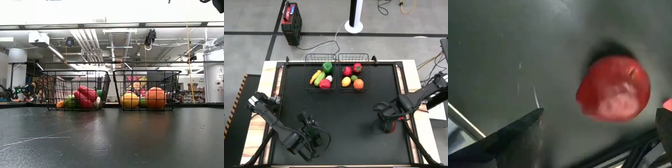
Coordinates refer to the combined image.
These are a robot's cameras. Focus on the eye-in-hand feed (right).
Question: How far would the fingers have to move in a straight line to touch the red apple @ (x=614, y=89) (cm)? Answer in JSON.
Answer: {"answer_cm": 9}

